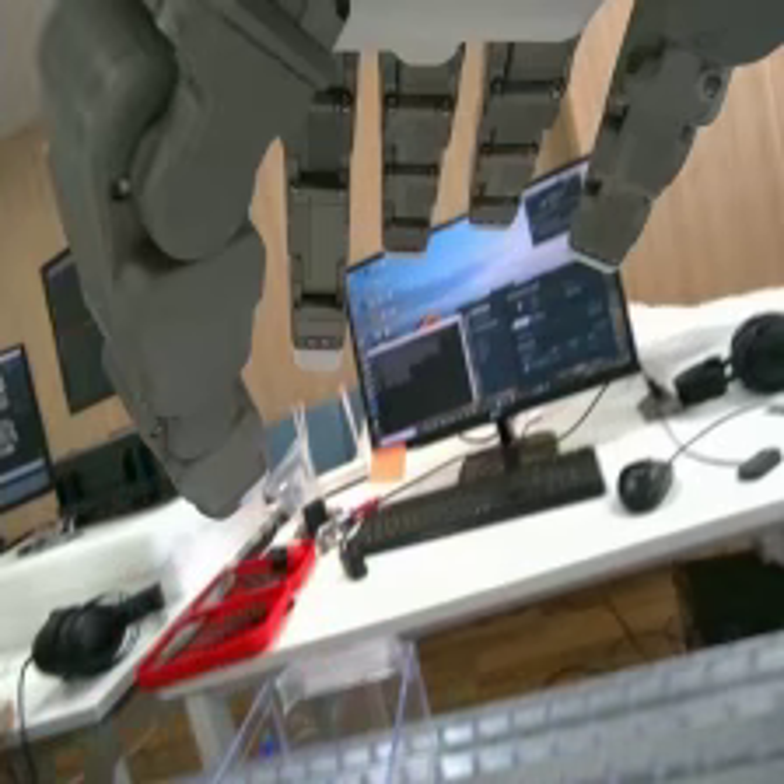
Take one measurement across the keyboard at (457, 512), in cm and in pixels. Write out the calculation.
Physical span ≈ 42.4 cm
Endpoints: (343, 551), (595, 466)
Apparent span = sqrt((595 - 343)^2 + (551 - 466)^2) = 266 px
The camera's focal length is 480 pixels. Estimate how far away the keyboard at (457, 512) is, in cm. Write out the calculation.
Distance = focal length * physical span / apparent span = 480 * 42.4 / 266 = 76.5 cm
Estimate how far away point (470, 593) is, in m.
0.620
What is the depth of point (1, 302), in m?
2.826
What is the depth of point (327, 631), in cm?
65.9
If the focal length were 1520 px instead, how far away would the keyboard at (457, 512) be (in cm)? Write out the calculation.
Distance = focal length * physical span / apparent span = 1520 * 42.4 / 266 = 242.3 cm
